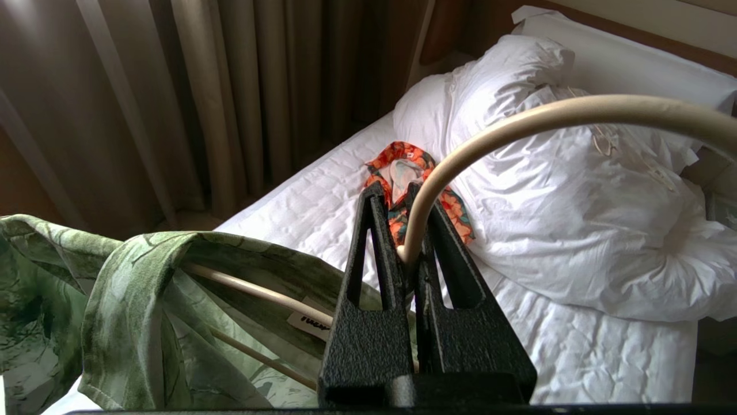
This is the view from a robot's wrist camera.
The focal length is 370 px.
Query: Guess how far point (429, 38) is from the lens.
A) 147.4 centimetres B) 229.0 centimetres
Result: A) 147.4 centimetres
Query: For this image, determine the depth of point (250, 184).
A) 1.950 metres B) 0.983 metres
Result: A) 1.950 metres
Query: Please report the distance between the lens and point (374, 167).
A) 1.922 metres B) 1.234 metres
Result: B) 1.234 metres
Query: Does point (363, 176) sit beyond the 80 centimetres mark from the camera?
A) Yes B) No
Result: A) Yes
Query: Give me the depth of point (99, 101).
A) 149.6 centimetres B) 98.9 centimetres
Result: A) 149.6 centimetres
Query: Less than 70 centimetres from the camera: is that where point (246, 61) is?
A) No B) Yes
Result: A) No
